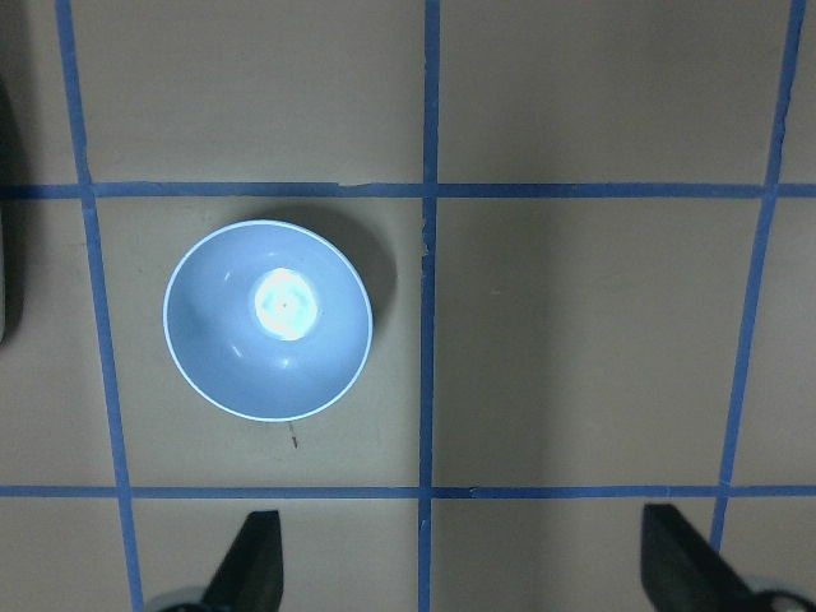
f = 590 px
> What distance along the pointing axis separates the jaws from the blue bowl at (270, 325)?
Looks like 27.8cm.
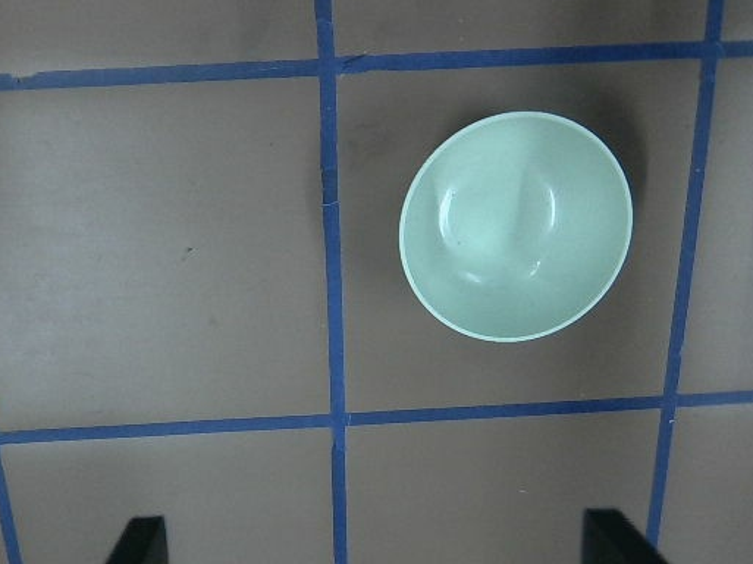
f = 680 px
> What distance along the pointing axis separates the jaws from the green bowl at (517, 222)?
Looks like 28.6cm.
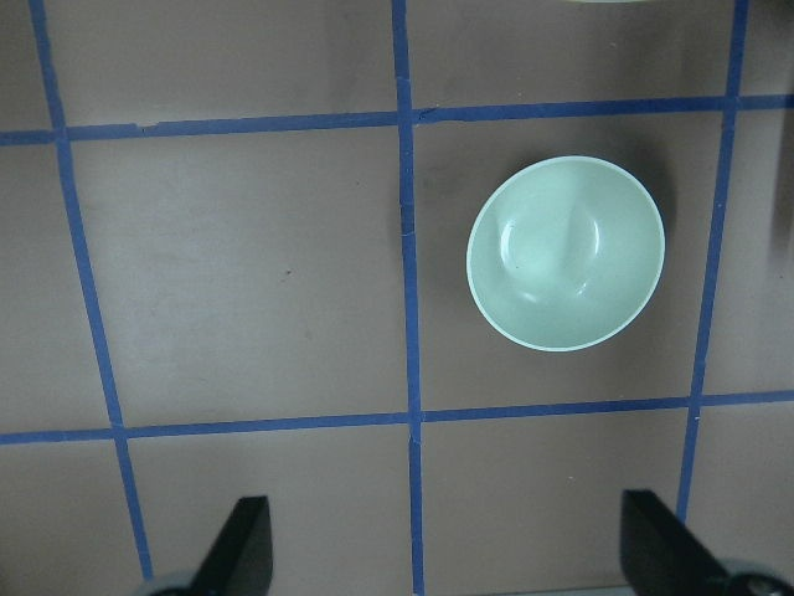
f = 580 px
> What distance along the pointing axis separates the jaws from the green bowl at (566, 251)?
Looks like 28.5cm.
